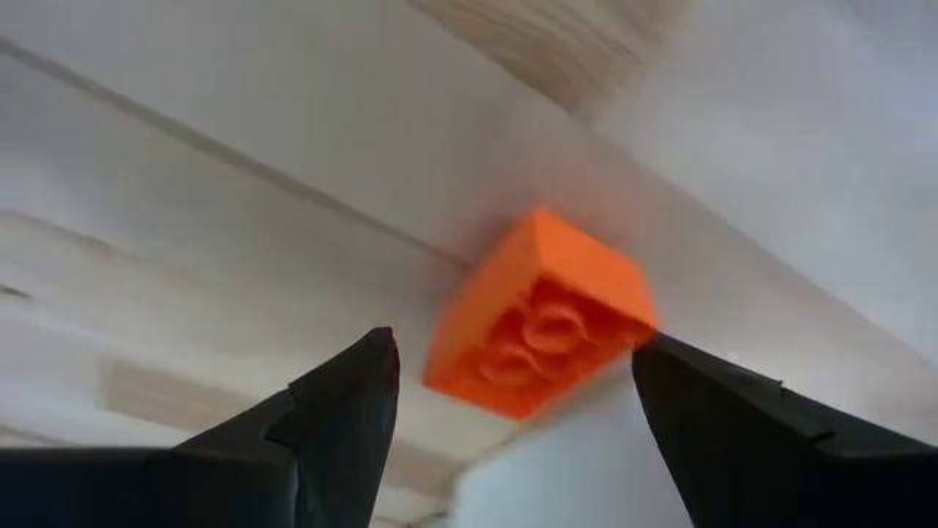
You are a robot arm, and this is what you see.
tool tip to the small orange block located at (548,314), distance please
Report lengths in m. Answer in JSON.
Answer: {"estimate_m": 0.017}
